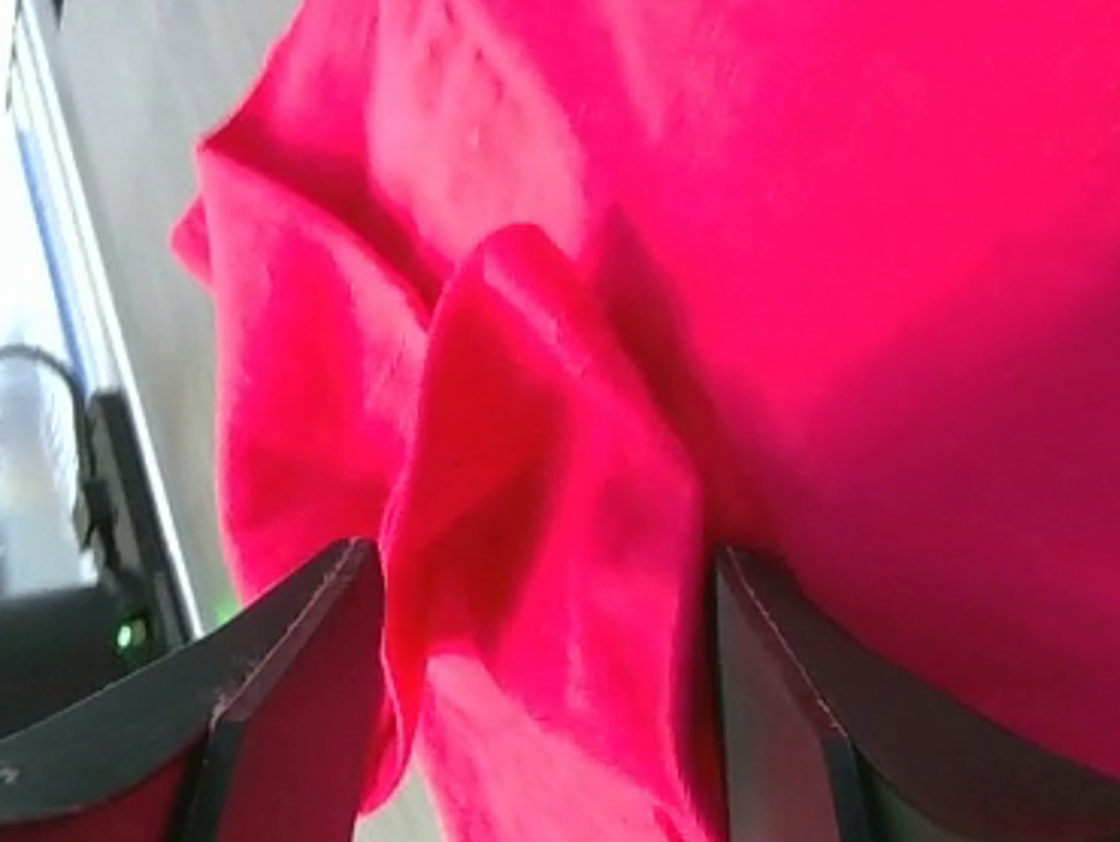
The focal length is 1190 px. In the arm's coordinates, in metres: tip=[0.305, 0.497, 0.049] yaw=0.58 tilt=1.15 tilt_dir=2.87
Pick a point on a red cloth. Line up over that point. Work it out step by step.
Red cloth: at (924, 146)
Where the gripper would land: (595, 551)
Offset right in the image ≈ 0.040 m
Offset up in the image ≈ 0.049 m
Image right, in the arm's axes = (cos(yaw), sin(yaw)) = (cos(0.58), sin(0.58)) = (0.836, 0.548)
Image up, in the arm's axes = (-sin(yaw), cos(yaw)) = (-0.548, 0.836)
Move = offset right × image right + offset up × image up = 0.040 × (0.836, 0.548) + 0.049 × (-0.548, 0.836) = (0.007, 0.063) m
Target = tip + move = (0.305, 0.497) + (0.007, 0.063) = (0.312, 0.560) m
Length of the move = √(0.007² + 0.063²) = 0.063 m
Lined up already (within 0.02 m)? 0.063 ≥ 0.02, so no
